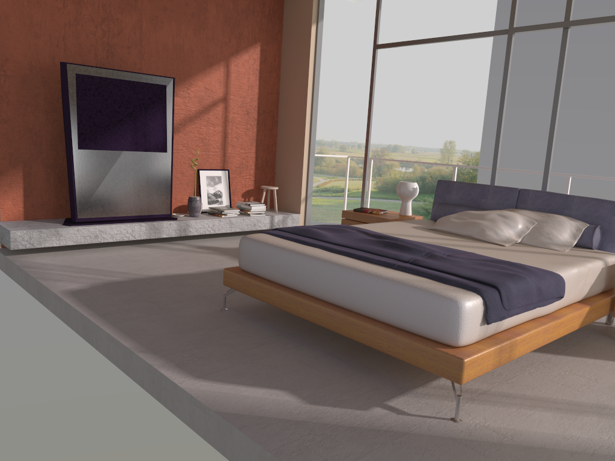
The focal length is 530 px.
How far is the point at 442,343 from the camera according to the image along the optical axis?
2.61m

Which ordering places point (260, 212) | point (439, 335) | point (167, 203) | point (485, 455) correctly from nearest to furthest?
point (485, 455), point (439, 335), point (167, 203), point (260, 212)

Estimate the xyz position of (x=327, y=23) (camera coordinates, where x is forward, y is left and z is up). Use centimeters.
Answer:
(2302, -87, 897)

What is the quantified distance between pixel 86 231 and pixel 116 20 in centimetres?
232

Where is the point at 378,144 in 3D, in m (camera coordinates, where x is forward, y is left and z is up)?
(24.00, -3.21, 3.86)

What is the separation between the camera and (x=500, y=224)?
416 centimetres

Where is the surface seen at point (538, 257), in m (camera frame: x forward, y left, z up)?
(3.61, -1.57, -0.18)

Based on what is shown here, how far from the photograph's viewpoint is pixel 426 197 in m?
24.5

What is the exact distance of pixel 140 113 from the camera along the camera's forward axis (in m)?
5.67

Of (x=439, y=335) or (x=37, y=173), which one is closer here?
(x=439, y=335)

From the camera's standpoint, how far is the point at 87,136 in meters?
5.32

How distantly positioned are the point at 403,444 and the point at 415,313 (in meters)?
0.65

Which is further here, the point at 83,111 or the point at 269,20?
the point at 269,20

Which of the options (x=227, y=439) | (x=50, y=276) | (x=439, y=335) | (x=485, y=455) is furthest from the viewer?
(x=50, y=276)

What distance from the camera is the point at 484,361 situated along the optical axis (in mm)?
2562

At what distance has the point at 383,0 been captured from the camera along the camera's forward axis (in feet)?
75.4

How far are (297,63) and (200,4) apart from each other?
4.72 feet

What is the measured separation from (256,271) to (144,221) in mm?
2625

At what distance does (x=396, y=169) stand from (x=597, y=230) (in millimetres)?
20438

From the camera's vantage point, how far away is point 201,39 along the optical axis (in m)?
6.46

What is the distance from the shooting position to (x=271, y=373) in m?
2.87

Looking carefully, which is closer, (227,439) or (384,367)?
(227,439)

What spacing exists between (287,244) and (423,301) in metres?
1.16
